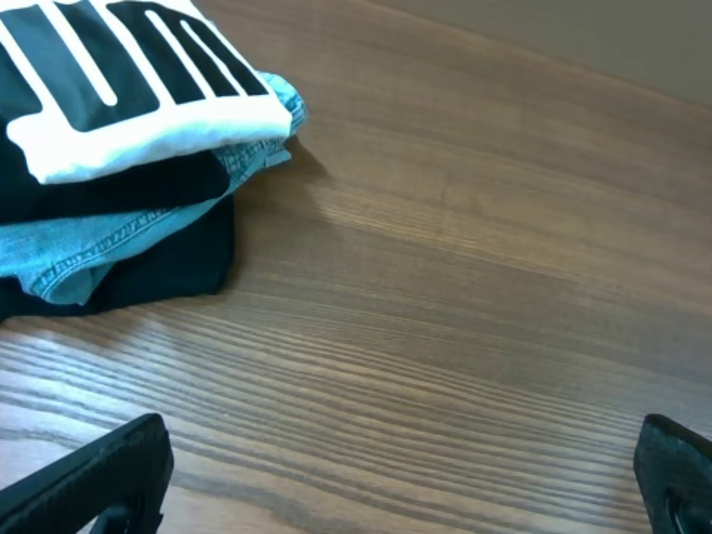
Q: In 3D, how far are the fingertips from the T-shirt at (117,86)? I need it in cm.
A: 28.6 centimetres.
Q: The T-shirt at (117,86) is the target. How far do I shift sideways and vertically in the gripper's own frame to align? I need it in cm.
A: 16.9 centimetres to the left, 4.5 centimetres up.
